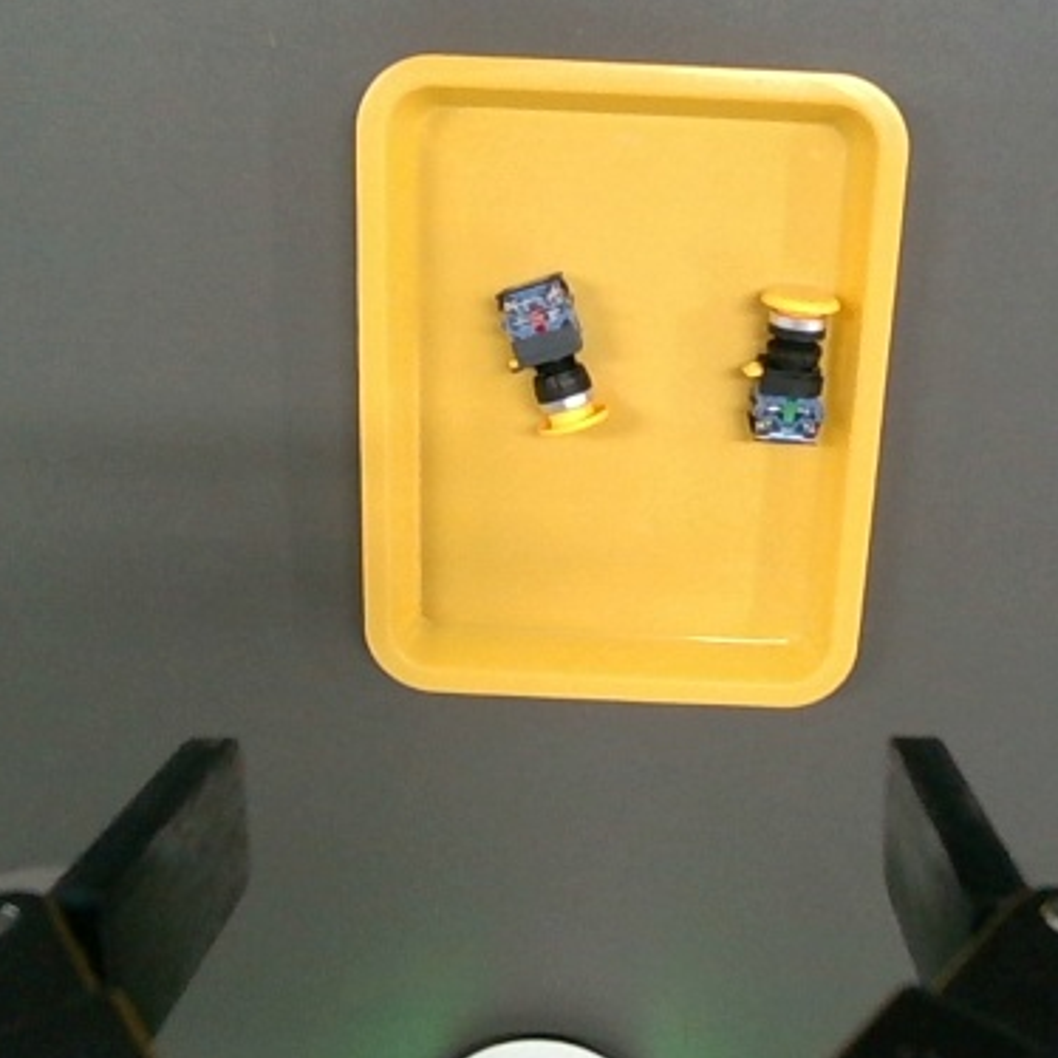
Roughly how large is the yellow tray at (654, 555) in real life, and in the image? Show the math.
Physical size ~ 33.2 cm
Opposite edges: (609, 696), (636, 66)
Size in the image = sqrt((636 - 609)**2 + (696 - 66)**2) = 631 px
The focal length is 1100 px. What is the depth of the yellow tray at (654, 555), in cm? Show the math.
Distance from the camera = focal length * physical size / size in the image = 1100 * 33.2 / 631 = 57.9 cm
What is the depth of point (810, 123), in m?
0.55
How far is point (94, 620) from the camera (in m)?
0.62
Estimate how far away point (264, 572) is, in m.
0.61
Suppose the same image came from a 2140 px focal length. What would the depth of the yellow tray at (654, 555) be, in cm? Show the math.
Distance from the camera = focal length * physical size / size in the image = 2140 * 33.2 / 631 = 112.6 cm
